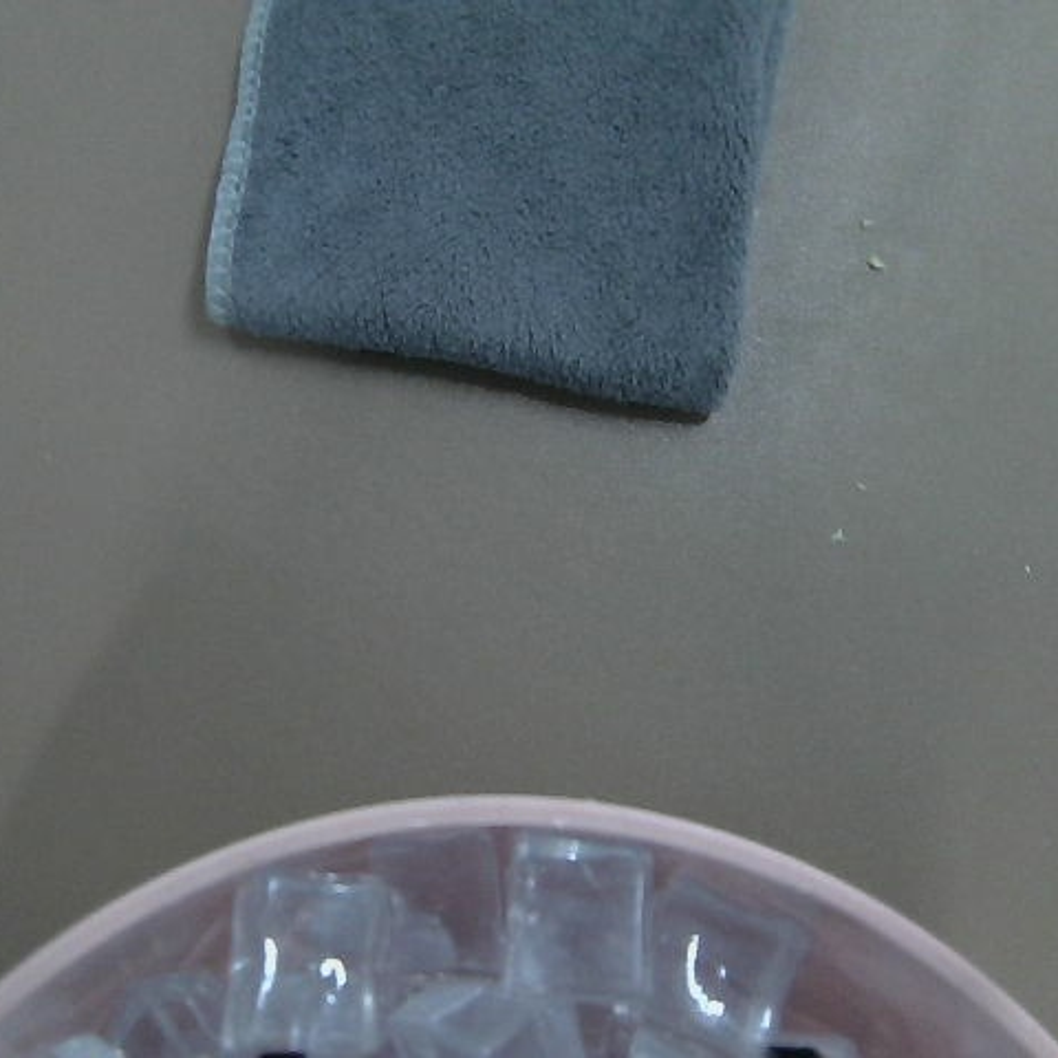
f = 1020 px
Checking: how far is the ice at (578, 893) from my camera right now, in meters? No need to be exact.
roughly 0.17 meters
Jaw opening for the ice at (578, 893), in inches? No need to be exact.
roughly 1 inch
